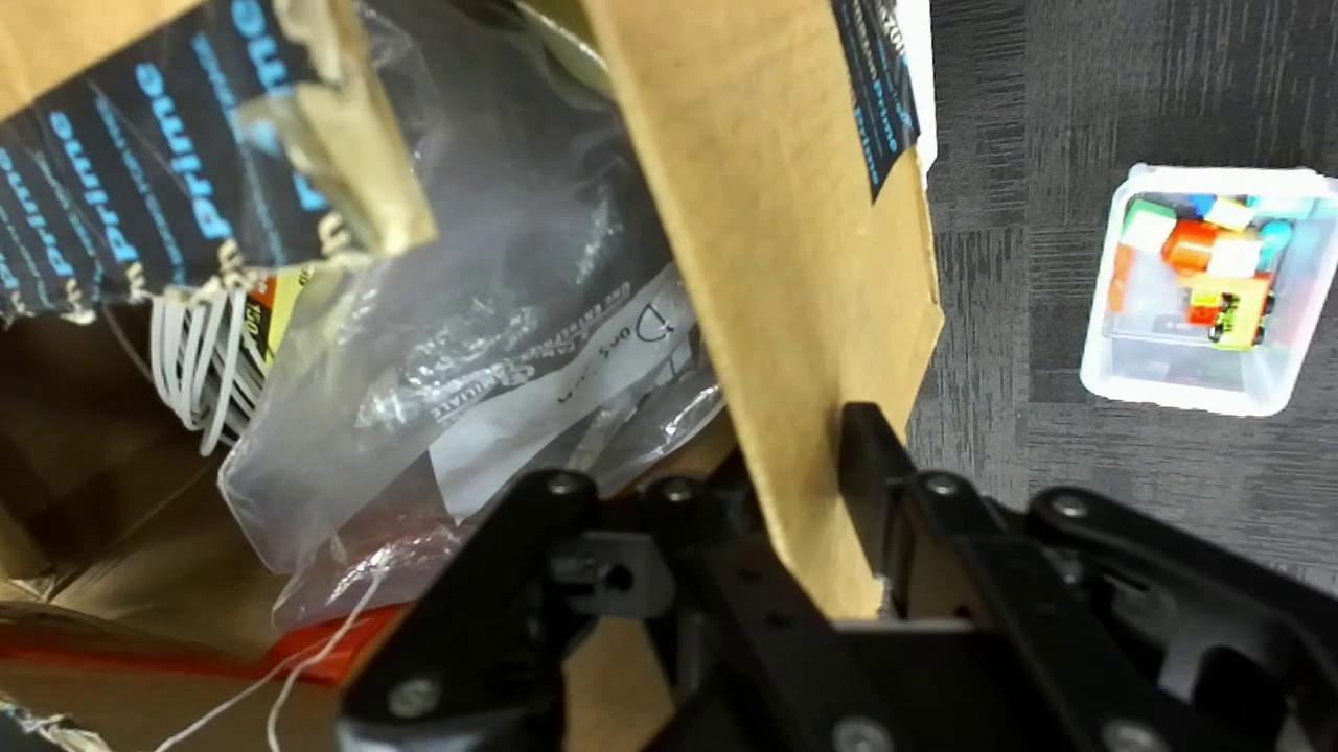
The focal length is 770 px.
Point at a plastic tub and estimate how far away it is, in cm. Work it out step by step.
Pixel: (1219, 259)
Opposite edges: (1192, 409), (1236, 168)
Size in the image = sqrt((1236 - 1192)^2 + (409 - 168)^2) = 245 px
Actual size ≈ 34.5 cm
Depth = focal length * actual size / size in the image = 770 * 34.5 / 245 = 108.4 cm
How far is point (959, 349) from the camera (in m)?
1.383
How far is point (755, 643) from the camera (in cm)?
8.5
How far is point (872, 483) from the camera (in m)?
0.139
